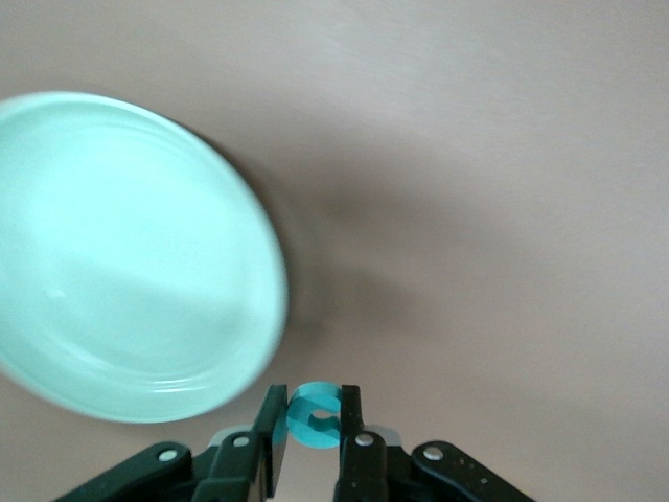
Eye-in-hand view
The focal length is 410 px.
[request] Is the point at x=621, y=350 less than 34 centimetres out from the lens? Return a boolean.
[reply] true
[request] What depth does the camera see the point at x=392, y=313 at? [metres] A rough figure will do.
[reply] around 0.25 metres
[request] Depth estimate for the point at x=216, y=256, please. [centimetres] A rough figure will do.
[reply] around 24 centimetres
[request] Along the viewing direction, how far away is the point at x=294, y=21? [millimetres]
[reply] around 202 millimetres
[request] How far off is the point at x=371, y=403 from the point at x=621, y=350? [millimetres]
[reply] around 164 millimetres
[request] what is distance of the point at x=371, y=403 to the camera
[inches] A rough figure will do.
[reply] around 11 inches
